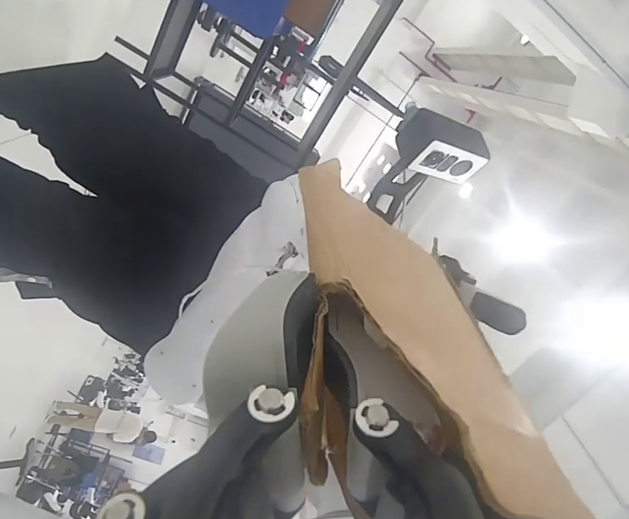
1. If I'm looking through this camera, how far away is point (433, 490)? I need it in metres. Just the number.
0.07
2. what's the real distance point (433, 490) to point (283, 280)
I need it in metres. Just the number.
0.08
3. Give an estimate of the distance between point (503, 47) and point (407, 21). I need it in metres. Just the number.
1.59
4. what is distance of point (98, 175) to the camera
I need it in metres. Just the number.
0.74
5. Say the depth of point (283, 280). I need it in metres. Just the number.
0.14
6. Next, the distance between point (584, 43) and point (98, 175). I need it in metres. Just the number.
6.61
